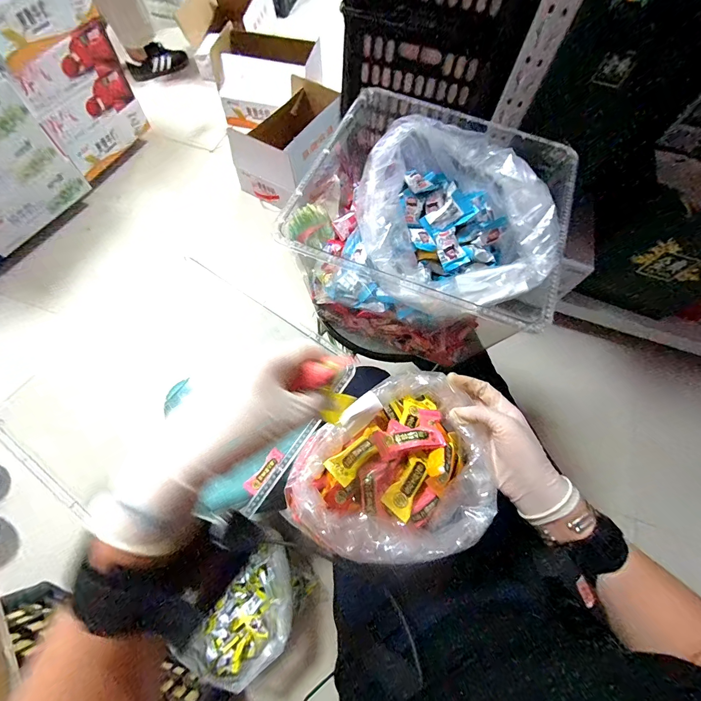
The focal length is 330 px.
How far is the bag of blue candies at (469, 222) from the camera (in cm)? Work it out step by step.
Opposite edges: (358, 182), (560, 253)
True size ≈ 24.1 cm
Apparent size = √((560 − 358)² + (253 − 182)²) = 214 px
Distance = focal length × true size ÷ apparent size = 330 × 24.1 ÷ 214 = 37.2 cm
